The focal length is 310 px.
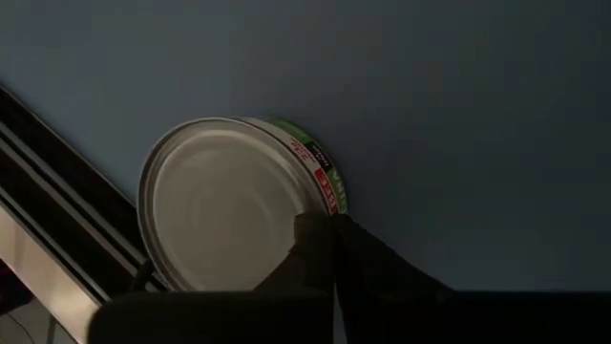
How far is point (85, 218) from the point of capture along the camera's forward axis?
198 millimetres

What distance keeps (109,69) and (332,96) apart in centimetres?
13.0

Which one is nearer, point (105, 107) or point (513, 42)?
point (513, 42)

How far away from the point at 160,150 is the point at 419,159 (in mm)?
97

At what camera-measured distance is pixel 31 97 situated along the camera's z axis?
0.203m

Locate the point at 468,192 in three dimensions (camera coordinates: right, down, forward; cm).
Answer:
(5.8, 0.6, 11.2)

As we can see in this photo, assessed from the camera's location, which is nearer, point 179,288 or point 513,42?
point 513,42

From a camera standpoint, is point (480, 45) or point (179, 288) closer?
point (480, 45)

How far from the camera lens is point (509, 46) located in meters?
0.097

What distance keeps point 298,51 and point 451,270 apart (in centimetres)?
10.7

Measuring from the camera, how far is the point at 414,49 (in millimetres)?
108

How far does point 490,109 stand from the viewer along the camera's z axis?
4.05 inches

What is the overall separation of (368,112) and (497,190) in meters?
0.054

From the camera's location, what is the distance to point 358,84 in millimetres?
118

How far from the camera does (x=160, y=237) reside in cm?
12.7

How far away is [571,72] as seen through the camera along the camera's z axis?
92 mm

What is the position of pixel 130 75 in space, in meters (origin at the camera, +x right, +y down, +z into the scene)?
(-0.095, -0.053, 0.164)

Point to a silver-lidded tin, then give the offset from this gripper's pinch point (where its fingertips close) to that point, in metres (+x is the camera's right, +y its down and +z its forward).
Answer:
[234,204], offset (-0.036, -0.008, -0.001)
